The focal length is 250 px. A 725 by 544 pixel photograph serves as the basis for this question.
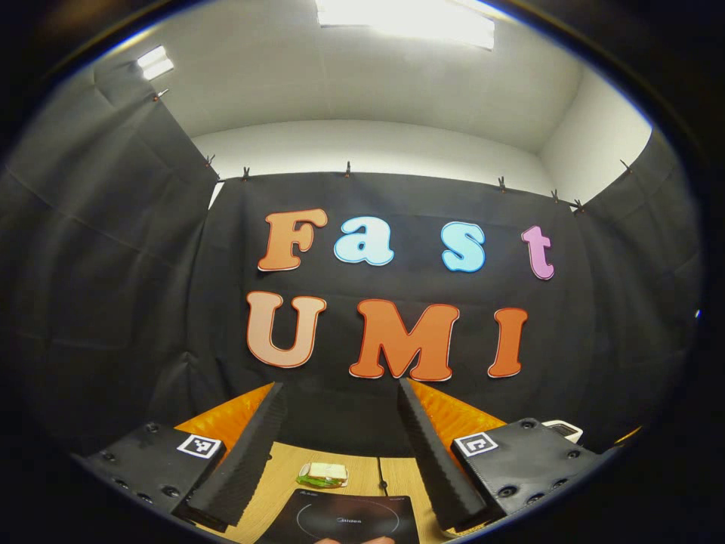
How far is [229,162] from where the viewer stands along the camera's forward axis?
1.961m

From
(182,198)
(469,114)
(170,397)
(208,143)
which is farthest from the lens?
(208,143)

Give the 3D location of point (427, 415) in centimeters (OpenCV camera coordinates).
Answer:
(3.6, 8.3, 9.9)

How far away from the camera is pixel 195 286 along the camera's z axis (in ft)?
2.626

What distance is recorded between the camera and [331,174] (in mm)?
1137

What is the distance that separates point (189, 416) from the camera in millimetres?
546

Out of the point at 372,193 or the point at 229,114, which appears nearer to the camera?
the point at 372,193

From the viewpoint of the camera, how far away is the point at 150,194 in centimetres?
59.9

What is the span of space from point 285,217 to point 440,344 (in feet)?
2.777

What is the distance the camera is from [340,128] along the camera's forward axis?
2.094 m

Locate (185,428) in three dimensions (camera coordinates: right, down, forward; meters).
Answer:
(-0.079, 0.084, 0.063)

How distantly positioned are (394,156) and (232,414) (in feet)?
7.017

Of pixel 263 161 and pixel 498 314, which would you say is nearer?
pixel 498 314

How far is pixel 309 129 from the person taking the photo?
210.9 centimetres

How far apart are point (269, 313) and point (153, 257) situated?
0.510 m

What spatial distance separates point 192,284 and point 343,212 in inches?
28.66

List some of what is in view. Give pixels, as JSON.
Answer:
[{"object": "cooktop", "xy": [343, 520]}]

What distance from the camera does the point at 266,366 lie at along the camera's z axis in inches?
28.68
